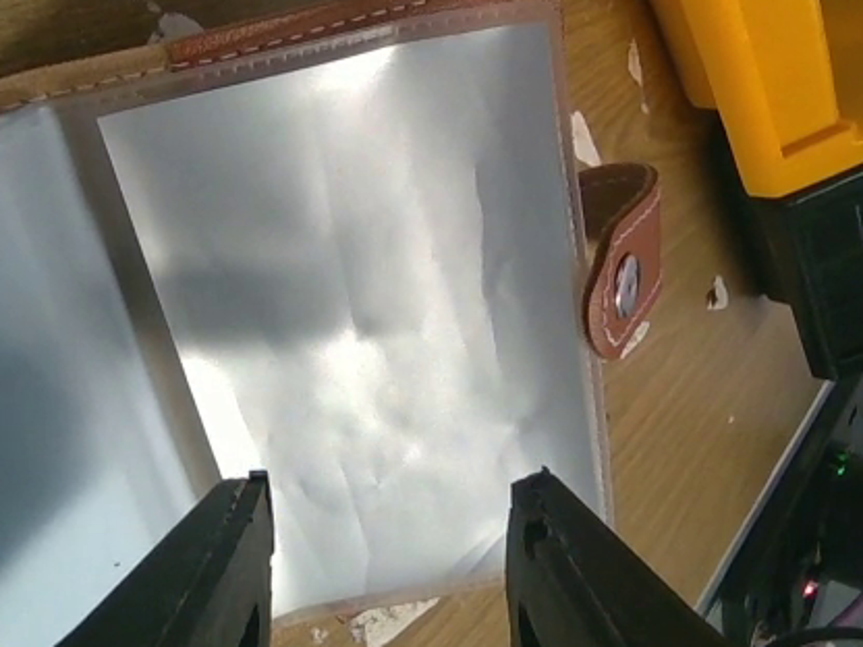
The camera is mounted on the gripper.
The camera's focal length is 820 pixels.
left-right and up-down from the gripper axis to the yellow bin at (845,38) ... 130 millimeters right; 24 millimeters up.
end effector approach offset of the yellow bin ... 158 millimeters.
